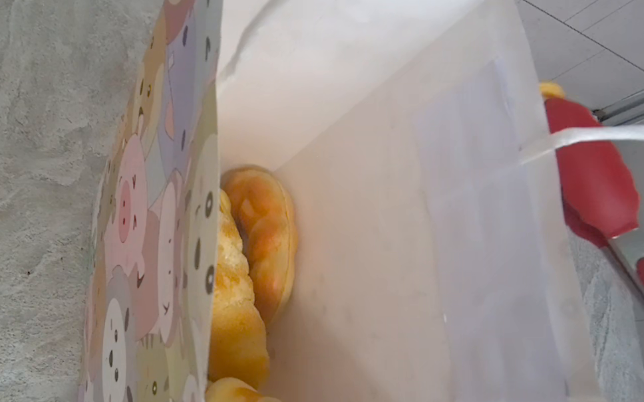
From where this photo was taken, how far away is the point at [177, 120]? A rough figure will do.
~13 cm.

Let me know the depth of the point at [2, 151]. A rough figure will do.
~29 cm.

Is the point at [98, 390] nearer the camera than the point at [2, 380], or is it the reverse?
The point at [98, 390].

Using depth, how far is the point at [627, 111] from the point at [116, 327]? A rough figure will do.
~95 cm.

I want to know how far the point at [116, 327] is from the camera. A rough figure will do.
~19 cm.

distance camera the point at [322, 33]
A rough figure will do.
~21 cm.

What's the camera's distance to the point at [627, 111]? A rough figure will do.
~91 cm.

